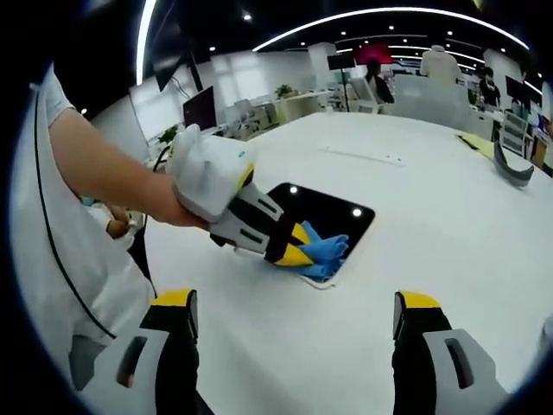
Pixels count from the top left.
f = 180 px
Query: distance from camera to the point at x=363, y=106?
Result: 186.8 cm.
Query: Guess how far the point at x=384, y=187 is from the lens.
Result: 32.5 cm.
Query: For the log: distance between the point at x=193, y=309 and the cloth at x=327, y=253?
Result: 15.7 cm.
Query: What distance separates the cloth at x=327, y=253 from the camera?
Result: 20.5 cm.
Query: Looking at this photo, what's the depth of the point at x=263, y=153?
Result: 64.5 cm.
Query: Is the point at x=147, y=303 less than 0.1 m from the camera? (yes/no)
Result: No.
